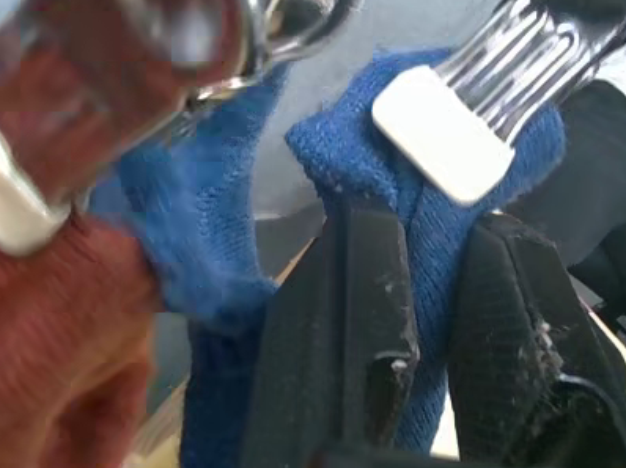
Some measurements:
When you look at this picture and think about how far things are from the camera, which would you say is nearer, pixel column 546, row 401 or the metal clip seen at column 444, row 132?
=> pixel column 546, row 401
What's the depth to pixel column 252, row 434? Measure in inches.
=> approximately 2.5 in
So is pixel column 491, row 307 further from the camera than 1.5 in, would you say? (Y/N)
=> Y
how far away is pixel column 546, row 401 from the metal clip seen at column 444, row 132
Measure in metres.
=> approximately 0.038 m
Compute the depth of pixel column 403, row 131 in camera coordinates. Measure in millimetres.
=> approximately 82 mm
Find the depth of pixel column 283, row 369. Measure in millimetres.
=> approximately 65 mm
